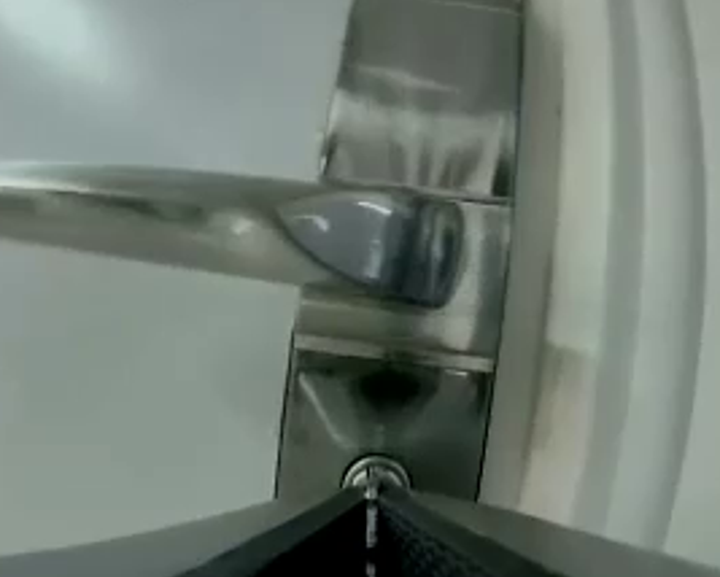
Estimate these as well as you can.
the key at pixel (370, 478) to the door lock at pixel (386, 405) straight line - 23 millimeters.
real distance pixel (675, 28) to the lever handle at pixel (198, 227) - 151 millimeters.
camera-to-door lock at pixel (386, 405) distance - 118 millimeters.
d(pixel (653, 122), pixel (254, 500)) - 175 millimeters.
the lever handle at pixel (198, 227) distance from viewpoint - 73 millimeters.
the key at pixel (370, 478) depth value - 116 millimeters.
distance camera to pixel (556, 319) - 118 millimeters.
pixel (543, 14) depth beyond pixel (675, 28) - 34 millimeters.
